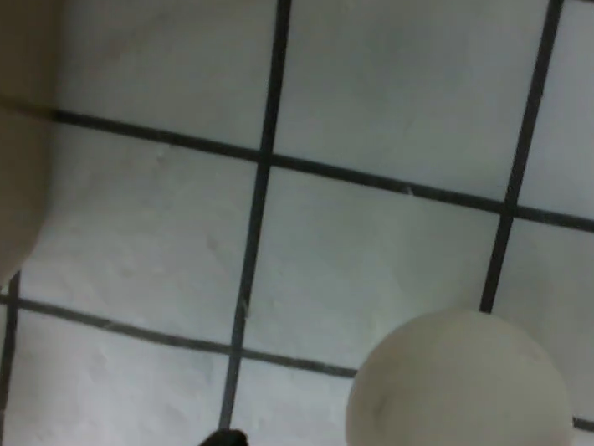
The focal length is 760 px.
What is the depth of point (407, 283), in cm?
15.2
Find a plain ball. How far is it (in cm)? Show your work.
Location: (458, 414)
Opposite edges: (346, 427), (571, 427)
Size in pixels = 571 - 346 = 225 px
Physical size ~ 3.9 cm
Depth = focal length * physical size / size in pixels = 760 * 3.9 / 225 = 13.2 cm
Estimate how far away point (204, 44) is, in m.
0.14
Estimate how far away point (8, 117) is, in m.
0.12
